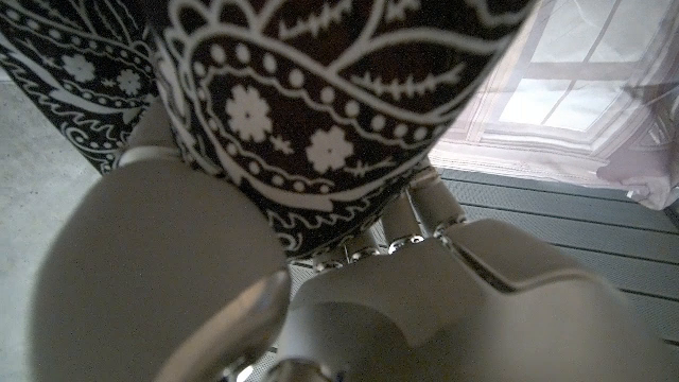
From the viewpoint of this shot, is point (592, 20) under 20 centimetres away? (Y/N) N
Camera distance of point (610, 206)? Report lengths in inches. About 58.2 inches from the camera.
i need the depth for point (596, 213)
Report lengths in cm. Roughly 144.8 centimetres.
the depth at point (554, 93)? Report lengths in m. The depth is 0.489 metres.
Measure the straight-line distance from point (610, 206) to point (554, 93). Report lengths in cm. Just about 163.3 centimetres.
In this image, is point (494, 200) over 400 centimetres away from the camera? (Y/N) N
